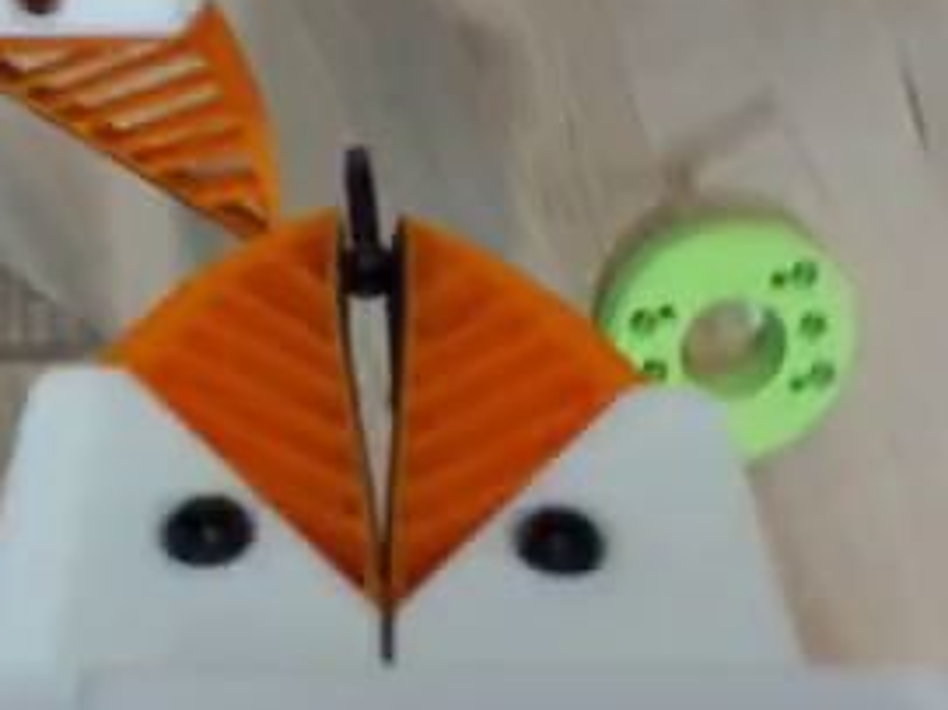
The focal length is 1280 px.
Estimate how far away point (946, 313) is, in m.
0.471
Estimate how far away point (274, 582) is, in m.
0.133
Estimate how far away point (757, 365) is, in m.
0.459
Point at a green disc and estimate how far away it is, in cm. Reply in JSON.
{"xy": [729, 306], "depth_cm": 46.1}
